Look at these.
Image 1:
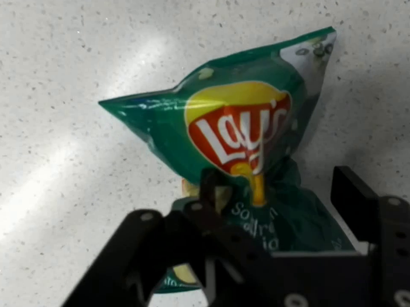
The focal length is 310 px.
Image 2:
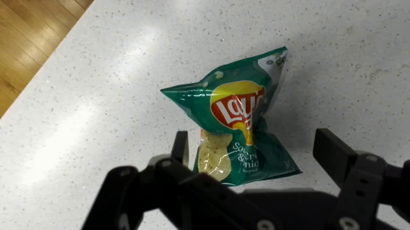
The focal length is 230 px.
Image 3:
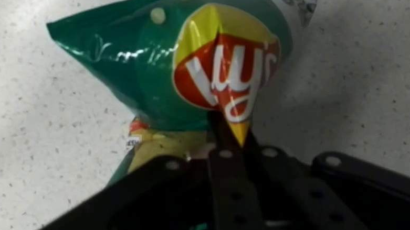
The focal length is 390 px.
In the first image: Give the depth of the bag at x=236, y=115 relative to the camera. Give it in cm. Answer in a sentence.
It's roughly 13.1 centimeters from the lens.
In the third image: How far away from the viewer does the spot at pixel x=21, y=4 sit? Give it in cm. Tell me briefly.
Roughly 20.4 centimeters.
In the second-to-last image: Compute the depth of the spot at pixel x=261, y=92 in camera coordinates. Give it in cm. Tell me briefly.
Around 20.3 centimeters.
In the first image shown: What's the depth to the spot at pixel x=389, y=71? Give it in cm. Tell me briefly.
20.0 centimeters or so.
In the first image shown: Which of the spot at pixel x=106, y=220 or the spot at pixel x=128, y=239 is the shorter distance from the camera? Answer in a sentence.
That would be the spot at pixel x=128, y=239.
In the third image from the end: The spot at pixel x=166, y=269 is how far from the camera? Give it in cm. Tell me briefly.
Roughly 11.9 centimeters from the viewpoint.
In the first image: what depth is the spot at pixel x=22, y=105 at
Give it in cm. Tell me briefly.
Estimated at 22.7 centimeters.
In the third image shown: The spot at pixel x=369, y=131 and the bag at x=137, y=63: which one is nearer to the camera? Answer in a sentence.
The bag at x=137, y=63 is in front.
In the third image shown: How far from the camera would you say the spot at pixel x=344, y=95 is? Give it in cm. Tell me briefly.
23.3 centimeters.
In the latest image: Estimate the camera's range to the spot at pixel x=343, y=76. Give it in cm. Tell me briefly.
Approximately 23.0 centimeters.
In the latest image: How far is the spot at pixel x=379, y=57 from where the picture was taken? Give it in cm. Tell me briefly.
22.9 centimeters from the camera.
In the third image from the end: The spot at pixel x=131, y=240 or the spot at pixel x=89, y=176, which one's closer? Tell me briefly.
Going with the spot at pixel x=131, y=240.
